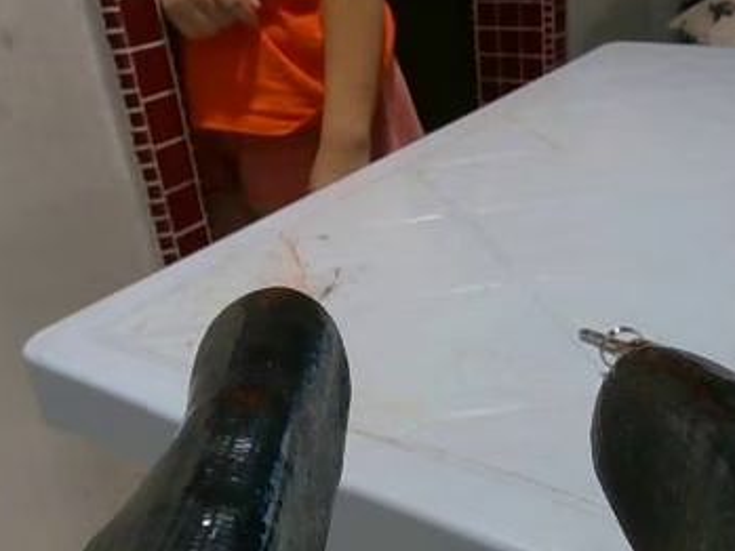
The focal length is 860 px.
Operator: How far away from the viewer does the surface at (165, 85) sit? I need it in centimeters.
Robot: Roughly 92.3 centimeters
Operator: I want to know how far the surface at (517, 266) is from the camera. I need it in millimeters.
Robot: Roughly 483 millimeters
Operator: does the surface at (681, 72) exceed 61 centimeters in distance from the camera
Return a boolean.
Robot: True
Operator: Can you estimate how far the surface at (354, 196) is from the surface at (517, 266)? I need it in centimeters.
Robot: Roughly 17.9 centimeters
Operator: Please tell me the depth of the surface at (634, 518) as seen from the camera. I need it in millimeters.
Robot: Roughly 93 millimeters
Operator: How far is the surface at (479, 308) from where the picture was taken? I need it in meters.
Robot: Roughly 0.442 meters
